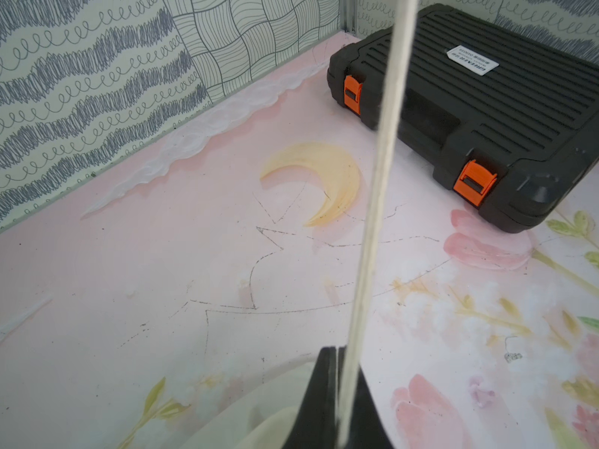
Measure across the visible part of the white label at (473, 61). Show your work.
Physical size: about 6.9 cm
Edge pixels: (449, 50), (490, 69)
Size in pixels = sqrt((490 - 449)^2 + (69 - 50)^2) = 45 px
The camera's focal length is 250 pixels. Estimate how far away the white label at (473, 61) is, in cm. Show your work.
Distance from the camera = focal length * physical size / size in pixels = 250 * 6.9 / 45 = 38.3 cm
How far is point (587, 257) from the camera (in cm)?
29.5
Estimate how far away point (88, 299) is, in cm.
30.1
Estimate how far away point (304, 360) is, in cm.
25.7
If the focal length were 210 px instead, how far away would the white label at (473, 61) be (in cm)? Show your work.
Distance from the camera = focal length * physical size / size in pixels = 210 * 6.9 / 45 = 32.2 cm
